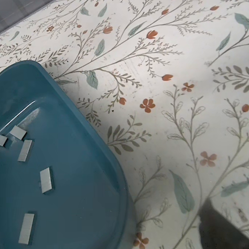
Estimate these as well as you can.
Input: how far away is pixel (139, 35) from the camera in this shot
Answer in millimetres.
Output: around 337 millimetres
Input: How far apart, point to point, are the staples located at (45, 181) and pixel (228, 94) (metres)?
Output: around 0.206 metres
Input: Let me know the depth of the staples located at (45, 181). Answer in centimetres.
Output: around 26.7 centimetres
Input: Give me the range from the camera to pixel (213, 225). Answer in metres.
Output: around 0.097 metres
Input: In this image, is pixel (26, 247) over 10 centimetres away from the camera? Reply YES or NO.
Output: YES
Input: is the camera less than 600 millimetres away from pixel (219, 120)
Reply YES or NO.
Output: YES
